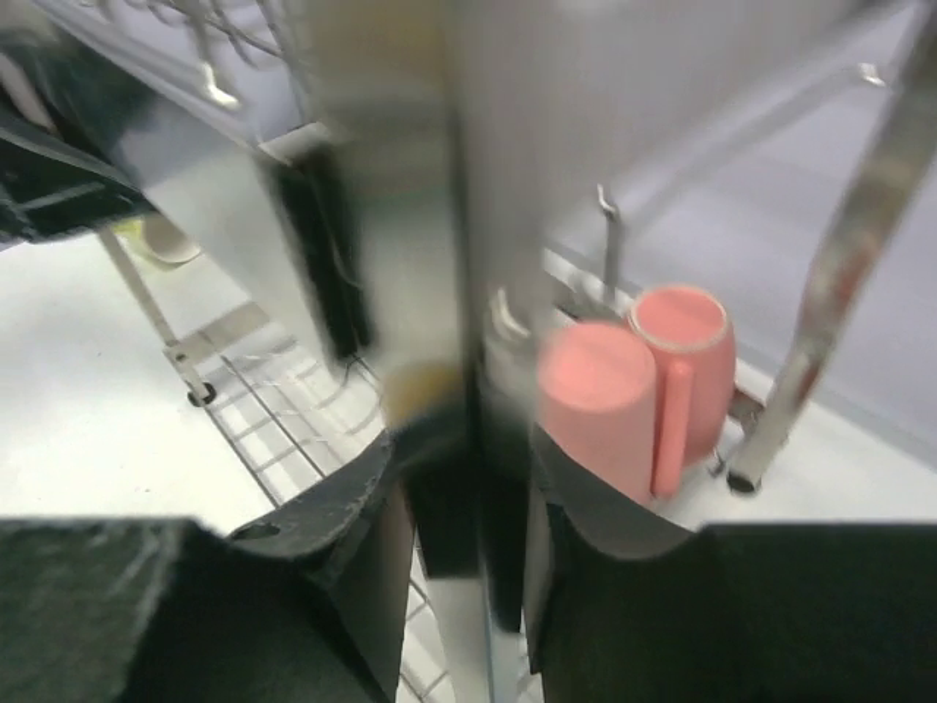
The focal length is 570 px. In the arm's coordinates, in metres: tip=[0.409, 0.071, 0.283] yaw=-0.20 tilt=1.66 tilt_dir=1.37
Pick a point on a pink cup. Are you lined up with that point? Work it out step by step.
Pink cup: pixel (684, 325)
Where the gripper would land if lowered straight down: (499, 694)
Offset right in the image ~ 0.117 m
Offset up in the image ~ 0.149 m
Image right, in the arm's axes = (cos(yaw), sin(yaw)) = (cos(-0.20), sin(-0.20)) = (0.980, -0.199)
Image up, in the arm's axes = (-sin(yaw), cos(yaw)) = (0.199, 0.980)
Move = offset right * image right + offset up * image up = 0.117 * (0.980, -0.199) + 0.149 * (0.199, 0.980) = (0.144, 0.123) m
New position = tip + move = (0.409, 0.071) + (0.144, 0.123) = (0.553, 0.194) m
Length of the move = sqrt(0.144**2 + 0.123**2) = 0.189 m
Lined up (within 0.02 m)? 0.189 >= 0.02, so no
